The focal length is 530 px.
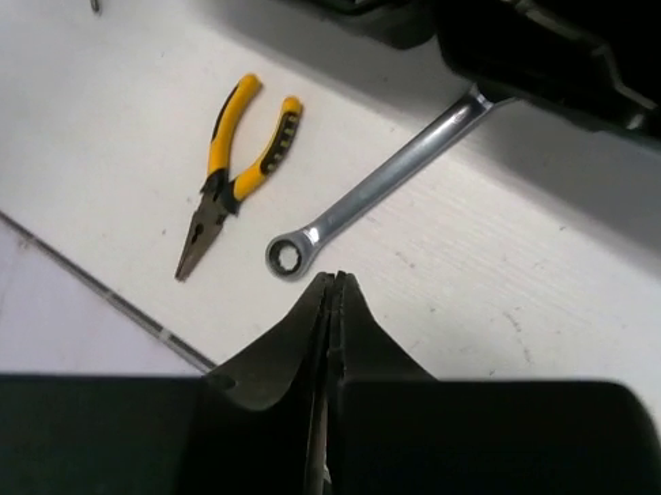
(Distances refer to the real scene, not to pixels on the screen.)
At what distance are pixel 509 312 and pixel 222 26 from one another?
11.67 inches

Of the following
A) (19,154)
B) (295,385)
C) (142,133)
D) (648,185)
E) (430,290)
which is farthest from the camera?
(19,154)

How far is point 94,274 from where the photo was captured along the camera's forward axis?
0.460m

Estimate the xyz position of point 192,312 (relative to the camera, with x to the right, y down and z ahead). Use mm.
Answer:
(-108, 50, 425)

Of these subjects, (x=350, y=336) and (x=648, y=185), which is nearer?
(x=350, y=336)

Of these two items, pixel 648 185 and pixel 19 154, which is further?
pixel 19 154

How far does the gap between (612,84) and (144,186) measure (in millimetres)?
356

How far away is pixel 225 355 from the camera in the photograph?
16.37 inches

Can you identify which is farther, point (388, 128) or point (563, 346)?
point (388, 128)

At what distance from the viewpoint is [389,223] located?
1.193ft

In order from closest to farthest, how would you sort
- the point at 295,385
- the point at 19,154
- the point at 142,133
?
the point at 295,385 → the point at 142,133 → the point at 19,154

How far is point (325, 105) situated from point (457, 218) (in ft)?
0.405

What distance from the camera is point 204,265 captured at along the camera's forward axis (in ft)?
1.376

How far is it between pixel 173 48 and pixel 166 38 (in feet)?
0.035

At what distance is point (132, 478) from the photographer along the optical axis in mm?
31

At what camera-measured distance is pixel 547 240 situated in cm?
32.6

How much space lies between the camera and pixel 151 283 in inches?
17.26

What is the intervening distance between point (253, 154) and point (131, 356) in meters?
0.194

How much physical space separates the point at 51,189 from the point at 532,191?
39.9 centimetres

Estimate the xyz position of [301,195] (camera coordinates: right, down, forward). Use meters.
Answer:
(-0.021, -0.038, 0.387)

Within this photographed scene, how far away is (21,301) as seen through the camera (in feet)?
1.598

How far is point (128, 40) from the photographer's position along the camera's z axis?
17.22 inches

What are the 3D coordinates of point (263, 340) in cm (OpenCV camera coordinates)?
(-1.2, 1.7, 9.8)
